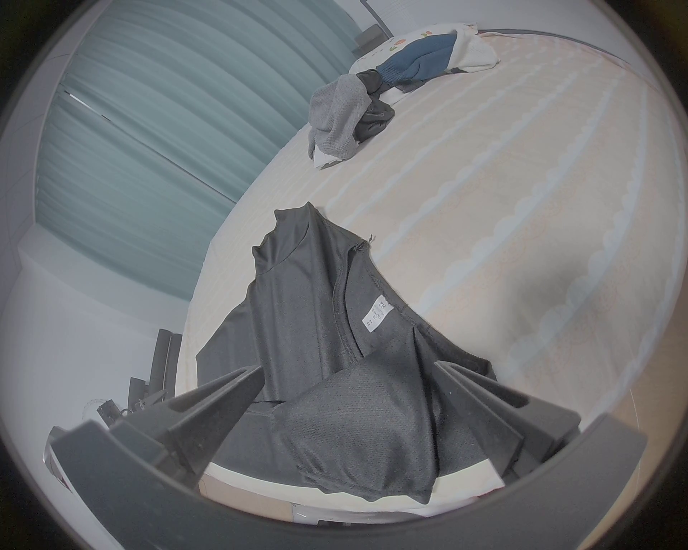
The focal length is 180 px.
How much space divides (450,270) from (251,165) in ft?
5.49

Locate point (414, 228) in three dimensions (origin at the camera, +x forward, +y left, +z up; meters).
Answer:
(0.182, -0.073, 0.049)

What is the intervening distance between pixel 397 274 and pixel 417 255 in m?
0.03

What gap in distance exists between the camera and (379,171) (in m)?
0.26

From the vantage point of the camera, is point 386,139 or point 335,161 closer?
point 386,139

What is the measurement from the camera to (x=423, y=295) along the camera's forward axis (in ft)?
0.49

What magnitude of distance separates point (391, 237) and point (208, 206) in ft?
6.03

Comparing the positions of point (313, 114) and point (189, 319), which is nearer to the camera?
point (313, 114)

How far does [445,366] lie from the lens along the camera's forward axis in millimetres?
80

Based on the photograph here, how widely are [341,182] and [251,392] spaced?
32.7cm

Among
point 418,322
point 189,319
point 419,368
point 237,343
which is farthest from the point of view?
point 189,319

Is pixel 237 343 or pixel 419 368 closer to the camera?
pixel 419 368

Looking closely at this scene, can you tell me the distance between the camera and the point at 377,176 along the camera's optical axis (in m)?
0.25

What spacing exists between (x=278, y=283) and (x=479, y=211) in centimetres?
28.8

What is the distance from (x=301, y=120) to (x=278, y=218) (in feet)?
4.28

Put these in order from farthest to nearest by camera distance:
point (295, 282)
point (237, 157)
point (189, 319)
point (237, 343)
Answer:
point (237, 157)
point (189, 319)
point (237, 343)
point (295, 282)

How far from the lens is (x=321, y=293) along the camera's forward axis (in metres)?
0.21

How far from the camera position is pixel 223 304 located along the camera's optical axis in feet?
1.60

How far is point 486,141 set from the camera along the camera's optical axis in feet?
0.52

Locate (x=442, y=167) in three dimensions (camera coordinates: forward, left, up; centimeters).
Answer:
(18.8, -11.8, 13.0)

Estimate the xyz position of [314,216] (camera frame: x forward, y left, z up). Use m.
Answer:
(0.281, 0.046, 0.093)

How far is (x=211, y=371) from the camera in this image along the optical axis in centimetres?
36.6

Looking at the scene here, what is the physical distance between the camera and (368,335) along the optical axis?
0.17m
